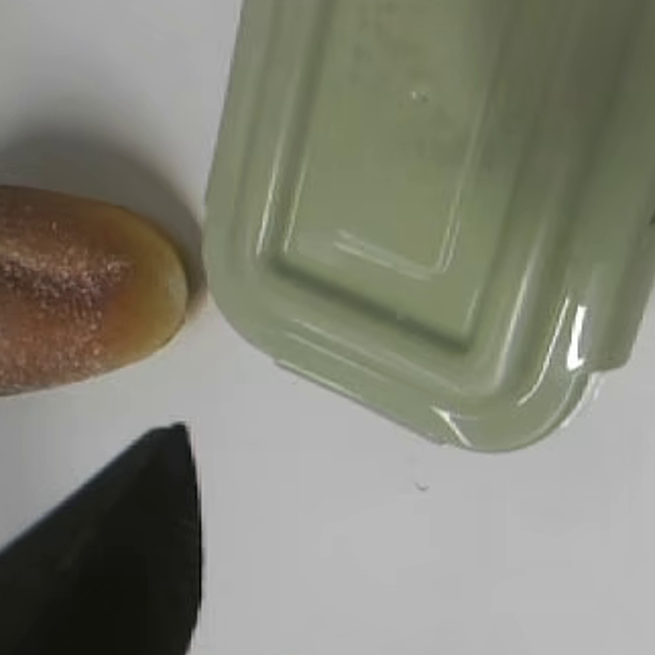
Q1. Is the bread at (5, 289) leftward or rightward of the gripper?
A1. left

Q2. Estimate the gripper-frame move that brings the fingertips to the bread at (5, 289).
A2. Left 12.0cm, down 4.1cm, forward 15.0cm.

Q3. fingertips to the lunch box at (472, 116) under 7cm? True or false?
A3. False.

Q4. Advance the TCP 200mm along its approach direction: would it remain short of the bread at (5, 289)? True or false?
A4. False.

